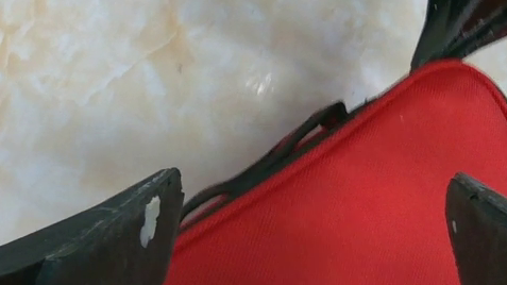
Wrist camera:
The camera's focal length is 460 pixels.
Question: How far away is the red fabric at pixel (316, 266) from the hand's fingertips? A rough figure will do. Tell me briefly.
Answer: Looks like 7 cm.

